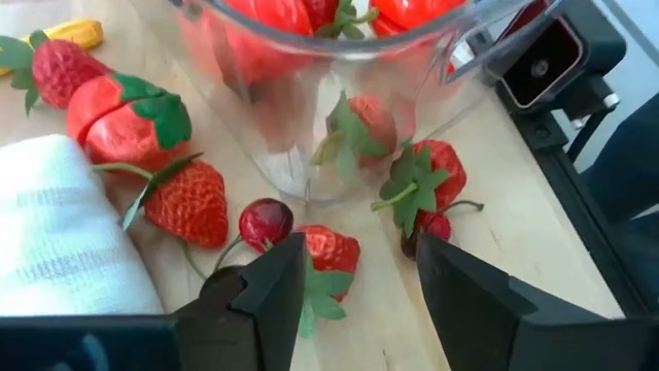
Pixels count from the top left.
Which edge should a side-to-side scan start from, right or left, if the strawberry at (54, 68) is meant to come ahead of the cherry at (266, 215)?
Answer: left
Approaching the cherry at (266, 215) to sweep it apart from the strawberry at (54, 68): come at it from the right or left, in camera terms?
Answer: left
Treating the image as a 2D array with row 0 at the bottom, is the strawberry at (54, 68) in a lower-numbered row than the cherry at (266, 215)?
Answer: no
